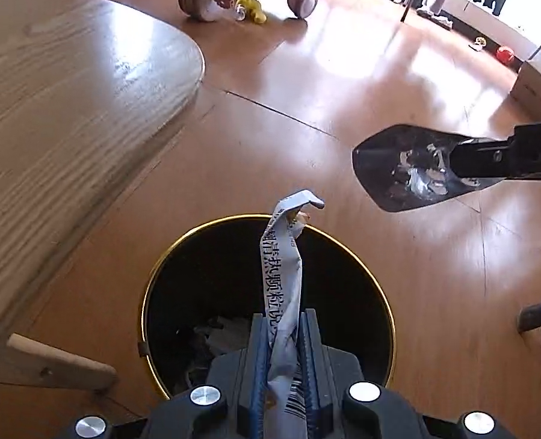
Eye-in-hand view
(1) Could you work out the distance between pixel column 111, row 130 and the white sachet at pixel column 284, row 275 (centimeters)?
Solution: 10.4cm
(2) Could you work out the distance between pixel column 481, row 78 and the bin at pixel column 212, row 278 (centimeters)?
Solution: 208.6cm
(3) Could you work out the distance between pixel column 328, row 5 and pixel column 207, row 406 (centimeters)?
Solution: 215.0cm
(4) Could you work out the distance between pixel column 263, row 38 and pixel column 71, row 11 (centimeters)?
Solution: 117.2cm
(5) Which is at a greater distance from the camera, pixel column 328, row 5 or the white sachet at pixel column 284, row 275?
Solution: Pixel column 328, row 5
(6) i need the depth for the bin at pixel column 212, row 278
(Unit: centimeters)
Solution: 44.1cm
